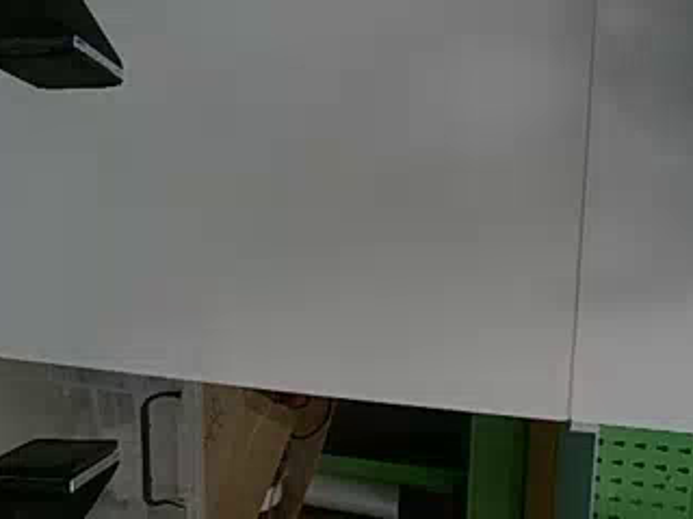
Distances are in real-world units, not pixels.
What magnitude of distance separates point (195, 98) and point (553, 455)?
45.3 cm

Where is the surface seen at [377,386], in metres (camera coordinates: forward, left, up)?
(0.401, -0.027, -0.109)

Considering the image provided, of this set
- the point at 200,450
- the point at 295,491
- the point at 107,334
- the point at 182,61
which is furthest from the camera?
the point at 295,491

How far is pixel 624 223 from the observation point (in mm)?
353

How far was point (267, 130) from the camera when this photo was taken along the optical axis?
412 mm

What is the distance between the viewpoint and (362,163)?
0.394 metres

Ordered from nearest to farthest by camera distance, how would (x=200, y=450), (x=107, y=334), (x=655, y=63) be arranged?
(x=655, y=63)
(x=107, y=334)
(x=200, y=450)

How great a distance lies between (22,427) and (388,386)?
0.712m

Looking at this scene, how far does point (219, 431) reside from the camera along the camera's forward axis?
0.793 meters

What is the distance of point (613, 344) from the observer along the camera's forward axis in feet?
1.177

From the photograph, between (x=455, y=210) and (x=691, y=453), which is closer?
(x=455, y=210)

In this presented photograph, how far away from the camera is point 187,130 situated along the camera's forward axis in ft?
1.409

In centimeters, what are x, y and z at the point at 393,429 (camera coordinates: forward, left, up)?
(145.2, -14.6, -53.2)

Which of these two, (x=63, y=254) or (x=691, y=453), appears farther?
(x=691, y=453)

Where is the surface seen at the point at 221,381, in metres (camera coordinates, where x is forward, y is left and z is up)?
(0.432, 0.115, -0.113)

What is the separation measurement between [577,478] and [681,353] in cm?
12.9

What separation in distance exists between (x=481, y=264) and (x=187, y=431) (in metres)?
0.597

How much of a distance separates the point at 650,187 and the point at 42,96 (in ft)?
1.816

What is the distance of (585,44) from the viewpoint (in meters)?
0.352

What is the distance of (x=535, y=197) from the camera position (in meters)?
0.366

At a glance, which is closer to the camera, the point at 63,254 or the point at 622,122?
the point at 622,122

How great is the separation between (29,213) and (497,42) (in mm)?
470

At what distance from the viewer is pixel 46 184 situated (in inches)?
18.39
